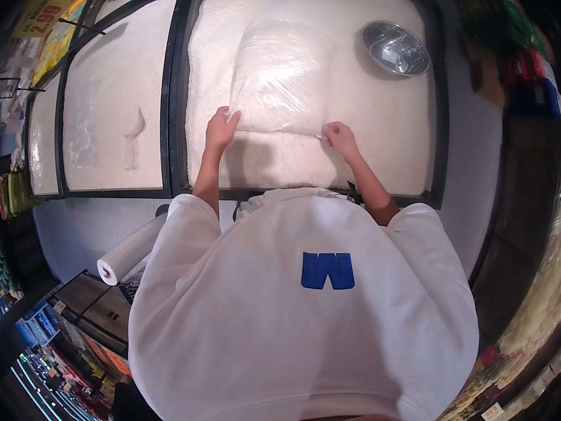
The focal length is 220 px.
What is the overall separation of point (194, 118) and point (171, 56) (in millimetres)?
220

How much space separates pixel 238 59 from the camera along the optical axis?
1.442 ft

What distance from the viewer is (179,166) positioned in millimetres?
553

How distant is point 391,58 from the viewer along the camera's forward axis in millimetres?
454

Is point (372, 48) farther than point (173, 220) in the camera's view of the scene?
Yes

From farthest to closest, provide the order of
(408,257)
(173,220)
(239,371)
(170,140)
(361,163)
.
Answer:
(170,140)
(361,163)
(173,220)
(408,257)
(239,371)

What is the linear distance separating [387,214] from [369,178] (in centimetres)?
8.7

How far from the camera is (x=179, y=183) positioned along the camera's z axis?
56.5cm

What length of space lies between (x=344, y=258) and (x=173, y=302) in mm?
175

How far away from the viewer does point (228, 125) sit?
45.1 cm

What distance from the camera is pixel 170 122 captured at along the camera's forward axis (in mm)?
505

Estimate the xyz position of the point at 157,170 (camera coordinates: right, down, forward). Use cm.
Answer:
(-39.2, -12.8, 59.7)

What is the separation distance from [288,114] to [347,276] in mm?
416

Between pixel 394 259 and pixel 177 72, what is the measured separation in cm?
65.5

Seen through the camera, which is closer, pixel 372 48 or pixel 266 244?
pixel 266 244

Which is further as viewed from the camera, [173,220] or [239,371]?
[173,220]

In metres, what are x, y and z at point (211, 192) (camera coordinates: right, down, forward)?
(-0.138, -0.036, 0.417)

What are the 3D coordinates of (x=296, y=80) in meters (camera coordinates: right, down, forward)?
(0.036, -0.308, 0.444)

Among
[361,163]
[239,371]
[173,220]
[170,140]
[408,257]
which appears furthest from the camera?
[170,140]

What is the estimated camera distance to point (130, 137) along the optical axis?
55.7 centimetres

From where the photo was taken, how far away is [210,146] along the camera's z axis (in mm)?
433

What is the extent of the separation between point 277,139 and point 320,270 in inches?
16.35

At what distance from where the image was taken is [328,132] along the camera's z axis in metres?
0.500
